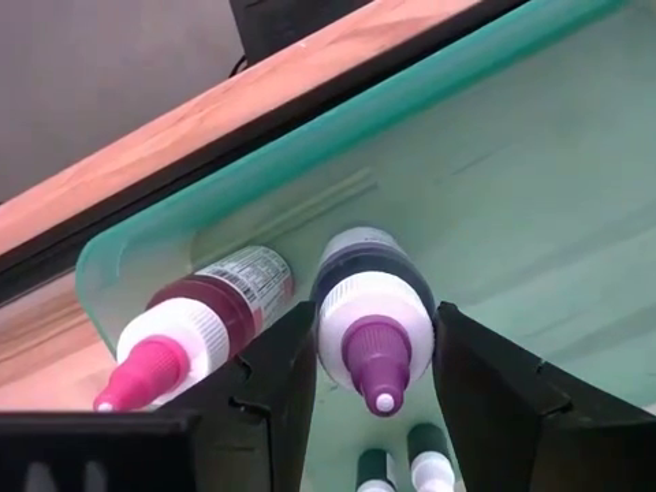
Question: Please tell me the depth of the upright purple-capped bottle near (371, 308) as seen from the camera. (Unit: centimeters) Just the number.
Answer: 9.9

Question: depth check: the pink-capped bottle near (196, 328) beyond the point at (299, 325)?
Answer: Yes

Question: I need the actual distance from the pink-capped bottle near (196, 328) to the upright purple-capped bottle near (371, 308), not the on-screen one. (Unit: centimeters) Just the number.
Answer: 4.9

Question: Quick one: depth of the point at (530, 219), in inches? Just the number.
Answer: 7.6

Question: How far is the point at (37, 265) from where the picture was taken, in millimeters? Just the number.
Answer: 213

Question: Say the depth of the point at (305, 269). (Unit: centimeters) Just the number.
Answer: 20.8

